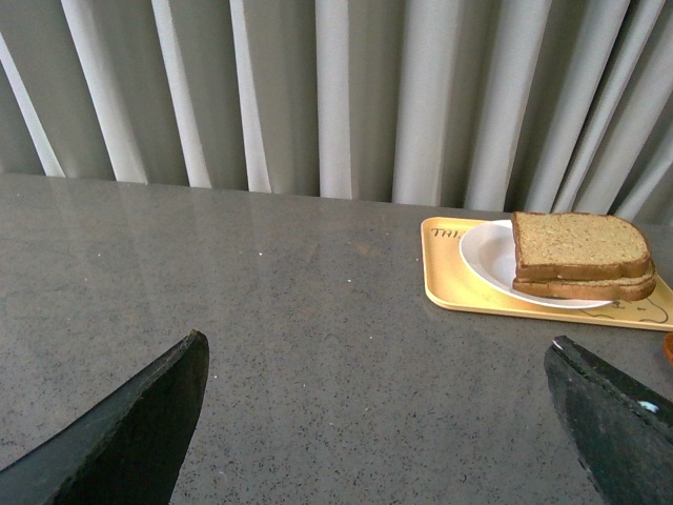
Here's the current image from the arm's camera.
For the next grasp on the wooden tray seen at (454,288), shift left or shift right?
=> Right, I think.
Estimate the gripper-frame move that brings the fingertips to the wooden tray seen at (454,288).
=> You'd move 5.5 inches right, 8.9 inches down and 14.1 inches forward.
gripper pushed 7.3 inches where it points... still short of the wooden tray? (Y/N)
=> Y
